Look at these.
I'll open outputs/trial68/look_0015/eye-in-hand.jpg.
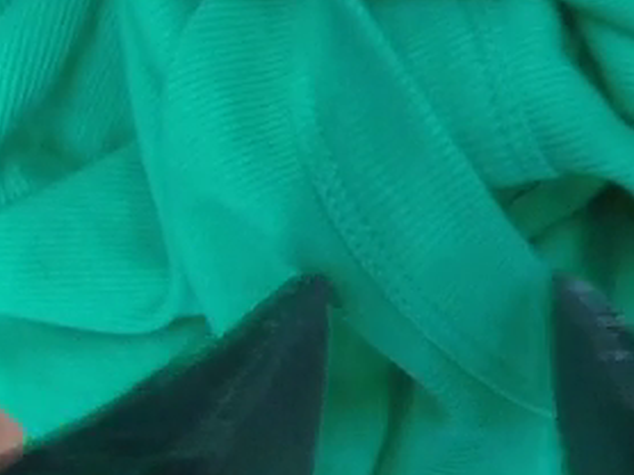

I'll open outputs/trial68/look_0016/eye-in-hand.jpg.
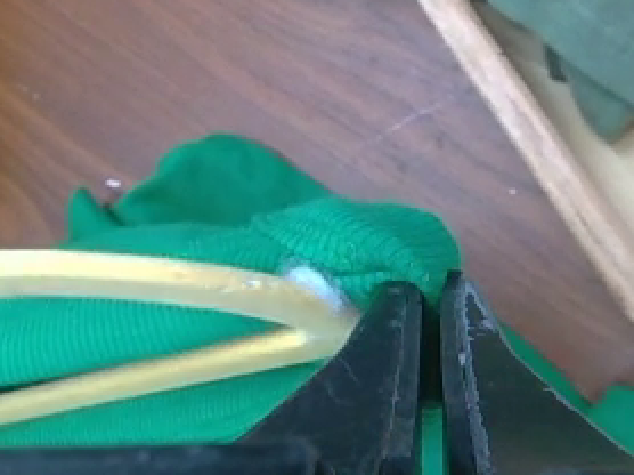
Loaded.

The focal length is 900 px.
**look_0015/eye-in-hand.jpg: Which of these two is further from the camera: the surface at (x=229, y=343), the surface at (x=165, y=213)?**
surface at (x=165, y=213)

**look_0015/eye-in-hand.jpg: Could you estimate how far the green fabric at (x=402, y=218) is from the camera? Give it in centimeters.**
14.9

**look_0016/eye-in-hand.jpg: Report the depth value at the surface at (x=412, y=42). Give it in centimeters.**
40.5

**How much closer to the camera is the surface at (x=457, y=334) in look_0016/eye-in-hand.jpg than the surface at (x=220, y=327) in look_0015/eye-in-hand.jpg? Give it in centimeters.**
6.0

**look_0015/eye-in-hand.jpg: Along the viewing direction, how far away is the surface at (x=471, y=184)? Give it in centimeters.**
14.4

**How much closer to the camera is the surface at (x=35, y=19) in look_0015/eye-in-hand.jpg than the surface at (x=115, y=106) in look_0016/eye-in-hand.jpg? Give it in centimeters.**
30.2

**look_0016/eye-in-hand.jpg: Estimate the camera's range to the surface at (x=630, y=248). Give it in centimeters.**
30.4

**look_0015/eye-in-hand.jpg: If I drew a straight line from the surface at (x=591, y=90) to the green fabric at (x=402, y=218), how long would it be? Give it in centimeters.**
3.9

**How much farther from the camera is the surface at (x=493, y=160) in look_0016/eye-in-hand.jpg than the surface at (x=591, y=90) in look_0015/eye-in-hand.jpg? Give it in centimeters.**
23.4

